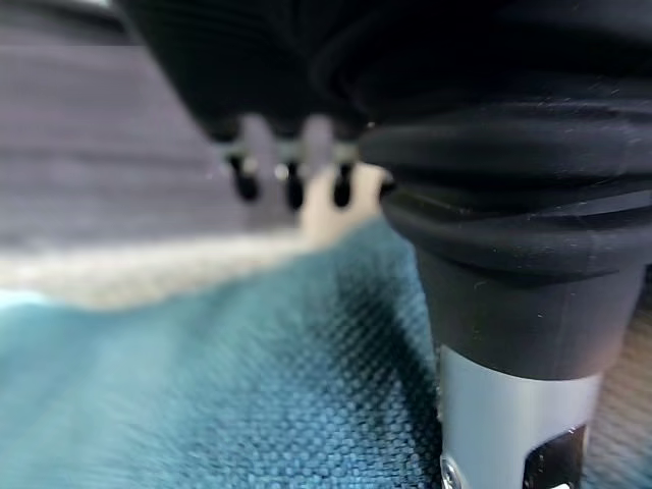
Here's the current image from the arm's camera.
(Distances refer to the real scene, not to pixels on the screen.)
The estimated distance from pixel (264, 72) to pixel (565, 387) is 13.4 centimetres.
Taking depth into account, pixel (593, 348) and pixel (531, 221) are 3.2 centimetres apart.
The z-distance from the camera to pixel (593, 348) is 6.8 centimetres.
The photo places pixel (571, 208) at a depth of 6.1 centimetres.
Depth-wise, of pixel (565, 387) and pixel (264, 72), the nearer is pixel (565, 387).
